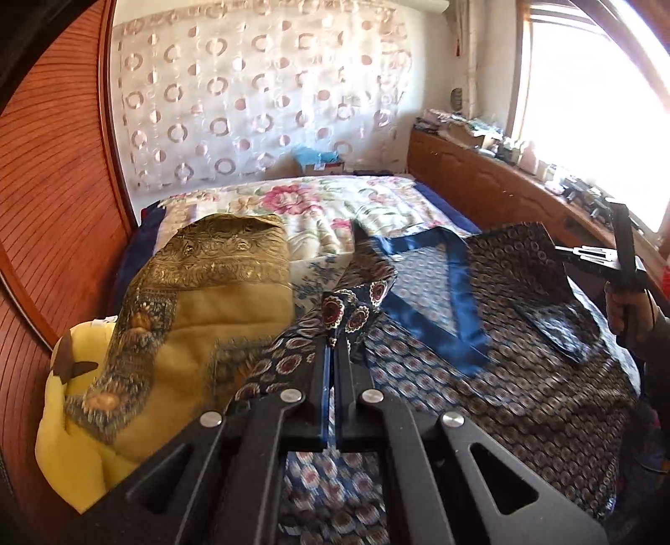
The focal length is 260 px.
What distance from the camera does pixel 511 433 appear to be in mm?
170

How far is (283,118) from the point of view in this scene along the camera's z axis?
160.6 centimetres

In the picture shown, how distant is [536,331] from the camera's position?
0.259m

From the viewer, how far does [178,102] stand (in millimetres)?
1235

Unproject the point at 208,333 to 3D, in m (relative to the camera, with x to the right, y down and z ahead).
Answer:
(-0.110, 0.048, 0.206)

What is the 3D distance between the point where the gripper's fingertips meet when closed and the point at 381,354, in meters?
0.131

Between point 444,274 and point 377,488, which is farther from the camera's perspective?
point 444,274

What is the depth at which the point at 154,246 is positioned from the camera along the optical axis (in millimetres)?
714

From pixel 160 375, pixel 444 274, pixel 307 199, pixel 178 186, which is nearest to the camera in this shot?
pixel 160 375

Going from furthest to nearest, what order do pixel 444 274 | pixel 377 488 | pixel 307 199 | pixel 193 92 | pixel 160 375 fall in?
pixel 193 92 → pixel 307 199 → pixel 444 274 → pixel 160 375 → pixel 377 488

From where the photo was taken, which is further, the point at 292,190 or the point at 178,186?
the point at 178,186

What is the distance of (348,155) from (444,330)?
6.437ft

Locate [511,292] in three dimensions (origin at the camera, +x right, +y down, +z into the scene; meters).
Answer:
(0.263, 0.020, 0.315)

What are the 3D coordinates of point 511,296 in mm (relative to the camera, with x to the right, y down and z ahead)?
(259, 26, 309)

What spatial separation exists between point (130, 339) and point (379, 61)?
2212mm

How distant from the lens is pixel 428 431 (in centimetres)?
6.3

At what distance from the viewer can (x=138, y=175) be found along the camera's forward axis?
1.440 metres

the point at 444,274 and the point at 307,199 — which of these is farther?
the point at 307,199

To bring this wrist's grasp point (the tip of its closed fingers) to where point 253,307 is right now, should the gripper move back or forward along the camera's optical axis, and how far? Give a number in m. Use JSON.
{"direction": "forward", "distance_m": 0.094}

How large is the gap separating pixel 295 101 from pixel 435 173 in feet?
3.997

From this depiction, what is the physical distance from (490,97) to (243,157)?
2.021 metres

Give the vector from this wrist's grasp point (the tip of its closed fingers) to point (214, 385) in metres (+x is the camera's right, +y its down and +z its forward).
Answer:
(-0.086, 0.044, 0.033)

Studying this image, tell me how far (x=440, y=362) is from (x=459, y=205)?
176.4cm

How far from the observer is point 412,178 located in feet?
6.826

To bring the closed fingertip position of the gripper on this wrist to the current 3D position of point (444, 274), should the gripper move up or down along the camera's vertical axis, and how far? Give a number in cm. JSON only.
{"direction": "up", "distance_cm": 4.1}

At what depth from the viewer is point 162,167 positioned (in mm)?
1489

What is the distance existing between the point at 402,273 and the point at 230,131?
1790mm
